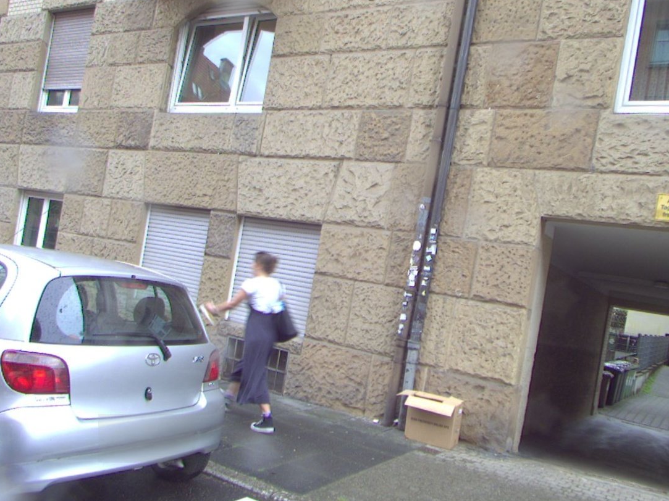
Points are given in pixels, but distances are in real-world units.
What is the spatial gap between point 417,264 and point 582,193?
181cm

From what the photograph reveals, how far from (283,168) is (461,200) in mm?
2518

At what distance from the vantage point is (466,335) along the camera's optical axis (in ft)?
20.9

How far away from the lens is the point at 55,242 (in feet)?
33.9

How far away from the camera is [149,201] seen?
30.7 feet

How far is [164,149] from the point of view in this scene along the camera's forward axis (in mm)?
9297

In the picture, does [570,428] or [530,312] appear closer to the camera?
[530,312]

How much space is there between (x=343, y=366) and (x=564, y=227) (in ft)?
9.60

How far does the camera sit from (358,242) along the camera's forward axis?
7264 millimetres

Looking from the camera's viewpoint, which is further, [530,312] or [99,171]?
[99,171]

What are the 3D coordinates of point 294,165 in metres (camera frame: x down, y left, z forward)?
(-1.04, 0.50, 7.92)

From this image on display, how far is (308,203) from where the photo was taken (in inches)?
305

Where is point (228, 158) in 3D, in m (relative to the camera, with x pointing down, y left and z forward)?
(-1.21, 1.45, 8.58)

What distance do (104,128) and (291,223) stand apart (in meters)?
4.09

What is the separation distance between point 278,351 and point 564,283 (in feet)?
19.6

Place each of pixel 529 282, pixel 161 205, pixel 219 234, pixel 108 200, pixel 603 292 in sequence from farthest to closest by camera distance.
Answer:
pixel 603 292 → pixel 108 200 → pixel 161 205 → pixel 219 234 → pixel 529 282

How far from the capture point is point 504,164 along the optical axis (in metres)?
6.45

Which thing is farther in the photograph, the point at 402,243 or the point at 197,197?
the point at 197,197

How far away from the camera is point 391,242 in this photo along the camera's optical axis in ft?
23.1

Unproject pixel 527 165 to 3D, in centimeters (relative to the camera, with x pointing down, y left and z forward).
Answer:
(-84, -201, 632)

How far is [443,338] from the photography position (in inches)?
256

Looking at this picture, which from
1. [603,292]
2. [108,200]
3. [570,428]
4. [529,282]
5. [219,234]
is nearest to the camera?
[529,282]

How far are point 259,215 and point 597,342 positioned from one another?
29.7 ft
